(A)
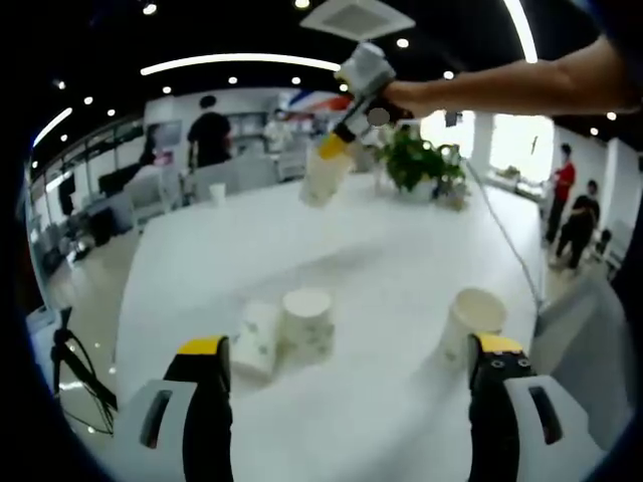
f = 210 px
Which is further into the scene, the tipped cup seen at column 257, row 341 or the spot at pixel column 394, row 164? the spot at pixel column 394, row 164
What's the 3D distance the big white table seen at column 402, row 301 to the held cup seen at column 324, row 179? 23.4 cm
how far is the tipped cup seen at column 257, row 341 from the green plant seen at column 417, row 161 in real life 78.5 cm
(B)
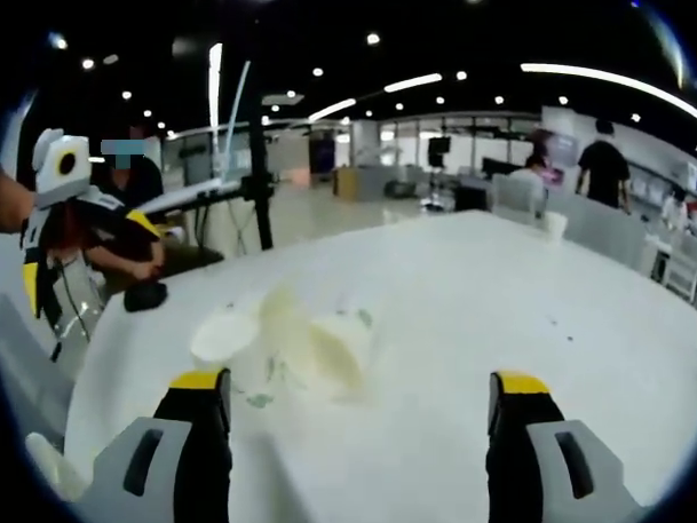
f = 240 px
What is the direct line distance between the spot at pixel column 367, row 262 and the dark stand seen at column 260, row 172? 34.7 cm
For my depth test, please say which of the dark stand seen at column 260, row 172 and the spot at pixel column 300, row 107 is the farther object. the spot at pixel column 300, row 107
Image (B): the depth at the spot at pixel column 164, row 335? 23.7 cm
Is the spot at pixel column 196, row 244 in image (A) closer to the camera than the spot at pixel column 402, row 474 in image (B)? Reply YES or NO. NO
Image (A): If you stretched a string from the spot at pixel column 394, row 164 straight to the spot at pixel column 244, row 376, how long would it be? 86.6 cm
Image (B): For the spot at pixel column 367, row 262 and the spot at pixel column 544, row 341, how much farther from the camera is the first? 22.2 cm
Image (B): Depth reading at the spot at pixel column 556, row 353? 19.1 cm
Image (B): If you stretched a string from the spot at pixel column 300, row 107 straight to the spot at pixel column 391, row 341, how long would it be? 673.0 cm
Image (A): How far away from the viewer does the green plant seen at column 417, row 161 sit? 74.2 cm
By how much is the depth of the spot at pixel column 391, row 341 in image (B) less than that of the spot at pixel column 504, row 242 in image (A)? 31.8 cm
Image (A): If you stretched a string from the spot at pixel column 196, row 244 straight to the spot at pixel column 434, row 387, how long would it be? 63.0 cm
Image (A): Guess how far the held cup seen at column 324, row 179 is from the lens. 29.7 cm
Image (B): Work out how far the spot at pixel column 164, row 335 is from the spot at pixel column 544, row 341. 47.9 cm
